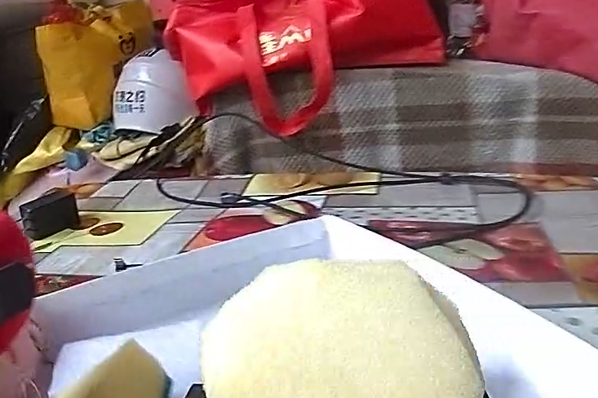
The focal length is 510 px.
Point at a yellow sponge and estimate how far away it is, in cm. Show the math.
Position in the image: (340, 373)
Edge pixels: (206, 397), (478, 364)
Span in pixels = sqrt((478 - 206)^2 + (397 - 364)^2) = 274 px
Physical span: about 6.1 cm
Distance from the camera = focal length * physical span / span in pixels = 510 * 6.1 / 274 = 11.4 cm
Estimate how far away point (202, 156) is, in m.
0.766
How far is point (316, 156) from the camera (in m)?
0.720
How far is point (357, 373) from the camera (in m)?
0.104
